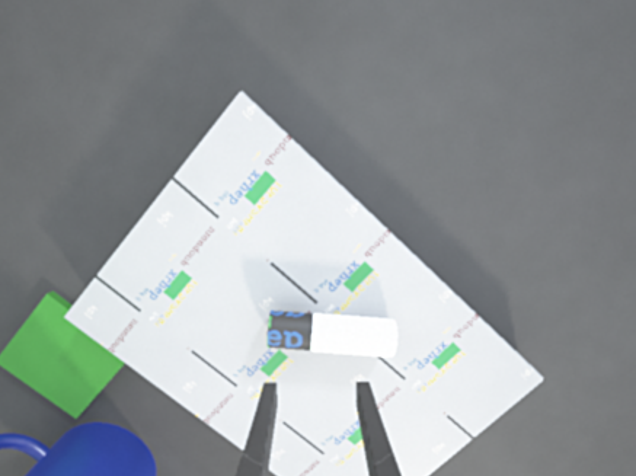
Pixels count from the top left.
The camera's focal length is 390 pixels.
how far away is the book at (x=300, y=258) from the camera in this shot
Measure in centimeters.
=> 21.7 centimeters
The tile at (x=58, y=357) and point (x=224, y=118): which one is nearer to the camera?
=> point (x=224, y=118)
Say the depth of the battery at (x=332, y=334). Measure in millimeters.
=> 203 millimeters
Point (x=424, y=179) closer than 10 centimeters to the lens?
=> no
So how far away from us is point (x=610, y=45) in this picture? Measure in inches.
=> 9.2 inches
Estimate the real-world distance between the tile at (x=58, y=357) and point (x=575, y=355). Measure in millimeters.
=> 352 millimeters
